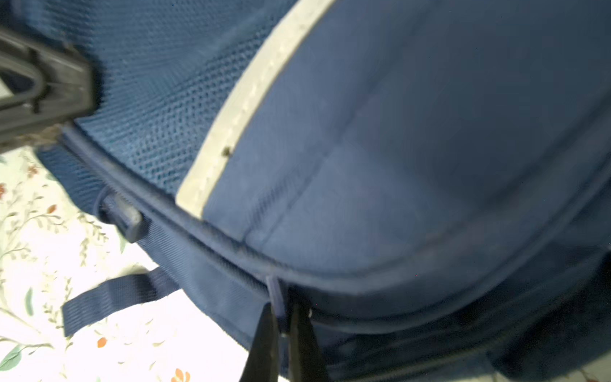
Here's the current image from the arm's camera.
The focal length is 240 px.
please estimate depth for point (280, 59)
(Unit: m) Tell me briefly.
It's about 0.061 metres away.
I need to know which of point (78, 19) and point (32, 205) is farther from the camera. Tell me briefly.
That would be point (32, 205).
What's the depth to point (310, 156)? (Unit: m) Tell me briefly.
I'd estimate 0.064 metres.
Need depth of point (173, 42) from the camera. (Unit: m) Tell me briefly.
Somewhere near 0.072 metres.
Say the depth of point (139, 171). (Unit: m) Tell me briefly.
0.074 metres, roughly.
Depth reading at point (293, 163)? (Unit: m) Tell me briefly.
I'd say 0.065 metres.
Distance from point (139, 171) to point (173, 42)? (Unit: m) Tell me briefly.
About 0.040 metres, straight-line.
